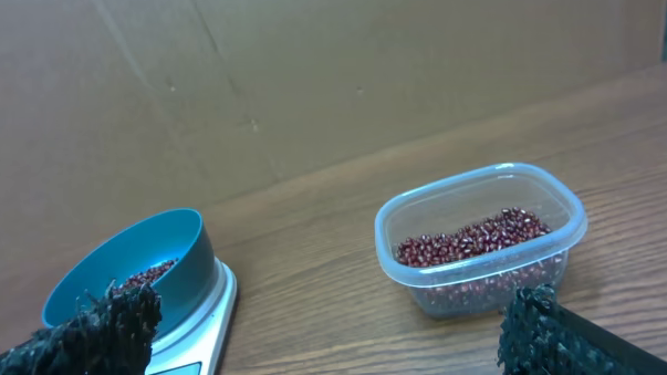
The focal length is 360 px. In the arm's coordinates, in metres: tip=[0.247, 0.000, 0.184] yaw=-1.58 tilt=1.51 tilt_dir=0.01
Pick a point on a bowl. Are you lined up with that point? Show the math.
Bowl: pixel (462, 287)
Spot straight below the gripper: below the picture
Gap right in the picture: about 0.049 m
Gap up in the picture: about 0.135 m
Picture right, in the arm's axes = (cos(yaw), sin(yaw)) = (cos(-1.58), sin(-1.58)) = (-0.009, -1.000)
Picture up, in the arm's axes = (-sin(yaw), cos(yaw)) = (1.000, -0.009)
Move = gap right * picture right + gap up * picture up = 0.049 * (-0.009, -1.000) + 0.135 * (1.000, -0.009) = (0.135, -0.050) m
New position = tip + move = (0.247, 0.000) + (0.135, -0.050) = (0.382, -0.050) m
Length of the move = sqrt(0.135^2 + (-0.050)^2) = 0.144 m
Lined up (within 0.02 m)? 0.144 >= 0.02, so no
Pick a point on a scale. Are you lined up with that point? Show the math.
Scale: pixel (187, 351)
Spot straight below the gripper: below the picture
Gap right in the picture: about -0.214 m
Gap up in the picture: about 0.154 m
Picture right, in the arm's axes = (cos(yaw), sin(yaw)) = (cos(-1.58), sin(-1.58)) = (-0.009, -1.000)
Picture up, in the arm's axes = (-sin(yaw), cos(yaw)) = (1.000, -0.009)
Move = gap right * picture right + gap up * picture up = -0.214 * (-0.009, -1.000) + 0.154 * (1.000, -0.009) = (0.156, 0.213) m
New position = tip + move = (0.247, 0.000) + (0.156, 0.213) = (0.403, 0.213) m
Length of the move = sqrt(0.156^2 + 0.213^2) = 0.264 m
Lined up (within 0.02 m)? 0.264 >= 0.02, so no
